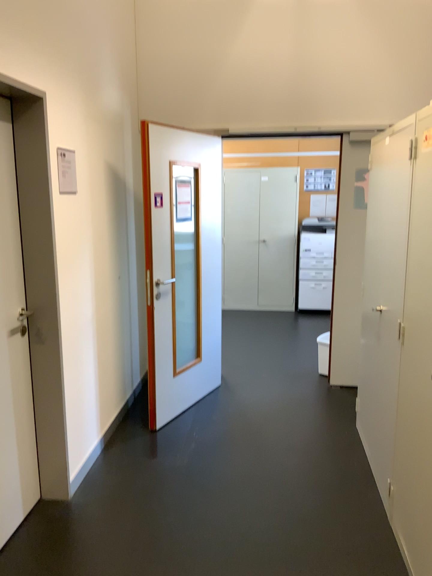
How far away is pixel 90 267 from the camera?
2.77 m

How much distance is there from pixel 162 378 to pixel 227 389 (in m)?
0.84

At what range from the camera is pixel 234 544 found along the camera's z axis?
85.8 inches

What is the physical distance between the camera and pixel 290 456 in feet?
9.50

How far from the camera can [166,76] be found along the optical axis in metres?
3.68

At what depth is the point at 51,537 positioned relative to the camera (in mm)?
2201

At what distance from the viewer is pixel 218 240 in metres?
3.78

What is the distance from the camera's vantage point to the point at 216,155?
352cm

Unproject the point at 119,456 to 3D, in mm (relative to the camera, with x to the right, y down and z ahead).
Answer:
(-583, 1066, 2912)

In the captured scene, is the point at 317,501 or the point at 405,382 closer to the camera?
the point at 405,382

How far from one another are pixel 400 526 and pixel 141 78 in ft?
11.1

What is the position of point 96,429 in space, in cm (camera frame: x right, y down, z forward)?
(-74, 93, 301)

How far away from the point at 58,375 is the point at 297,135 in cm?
246

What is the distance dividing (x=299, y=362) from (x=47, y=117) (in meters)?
3.26

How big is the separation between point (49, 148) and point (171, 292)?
136cm

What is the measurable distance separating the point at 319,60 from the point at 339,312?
74.6 inches

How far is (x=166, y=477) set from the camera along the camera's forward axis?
2703 mm

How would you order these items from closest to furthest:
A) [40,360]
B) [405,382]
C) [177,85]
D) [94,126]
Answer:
[405,382], [40,360], [94,126], [177,85]

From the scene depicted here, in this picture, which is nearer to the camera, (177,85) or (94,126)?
(94,126)

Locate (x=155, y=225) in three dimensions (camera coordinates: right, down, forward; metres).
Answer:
(-0.38, -0.36, 3.07)

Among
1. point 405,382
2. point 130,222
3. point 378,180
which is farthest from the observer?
point 130,222

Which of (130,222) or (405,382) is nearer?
(405,382)

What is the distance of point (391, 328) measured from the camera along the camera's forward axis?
7.27 ft
